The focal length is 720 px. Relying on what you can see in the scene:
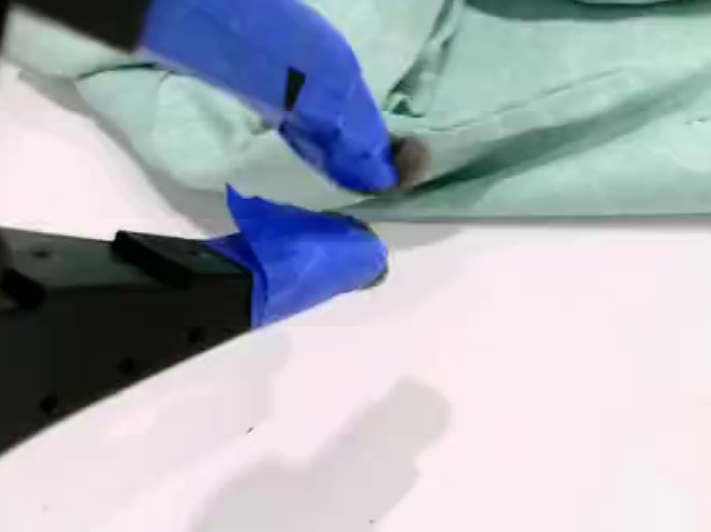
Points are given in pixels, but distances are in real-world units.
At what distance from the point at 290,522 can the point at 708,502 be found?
0.096 metres

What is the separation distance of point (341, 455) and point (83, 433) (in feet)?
0.235

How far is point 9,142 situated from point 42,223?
45 mm

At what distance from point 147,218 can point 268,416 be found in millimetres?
88

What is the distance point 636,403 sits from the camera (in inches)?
6.57

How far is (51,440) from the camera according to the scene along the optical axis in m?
0.209

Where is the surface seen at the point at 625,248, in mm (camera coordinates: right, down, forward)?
(73, -5, 187)

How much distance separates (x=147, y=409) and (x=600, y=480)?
119 millimetres

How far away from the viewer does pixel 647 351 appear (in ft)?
0.564

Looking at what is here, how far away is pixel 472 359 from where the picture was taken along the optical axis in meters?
0.185

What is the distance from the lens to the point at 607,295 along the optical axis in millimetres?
182

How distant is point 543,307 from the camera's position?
186mm

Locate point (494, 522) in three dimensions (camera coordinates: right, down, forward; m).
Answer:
(0.032, 0.064, 0.164)

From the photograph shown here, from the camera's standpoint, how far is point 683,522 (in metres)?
0.152

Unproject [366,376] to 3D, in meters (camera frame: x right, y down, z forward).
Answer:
(0.003, 0.032, 0.191)

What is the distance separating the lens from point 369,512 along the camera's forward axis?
0.174 metres

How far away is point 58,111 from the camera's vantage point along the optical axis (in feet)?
0.912

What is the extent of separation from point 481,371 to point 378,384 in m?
0.027

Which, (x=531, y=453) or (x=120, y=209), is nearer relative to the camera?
(x=531, y=453)

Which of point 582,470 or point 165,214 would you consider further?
point 165,214

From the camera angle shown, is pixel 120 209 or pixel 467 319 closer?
pixel 467 319
